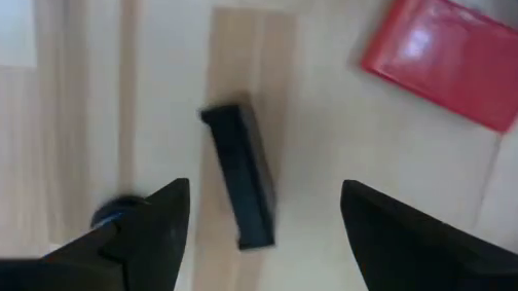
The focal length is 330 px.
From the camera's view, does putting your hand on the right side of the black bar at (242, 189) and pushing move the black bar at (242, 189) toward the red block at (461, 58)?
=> No
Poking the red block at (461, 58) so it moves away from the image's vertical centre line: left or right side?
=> Left
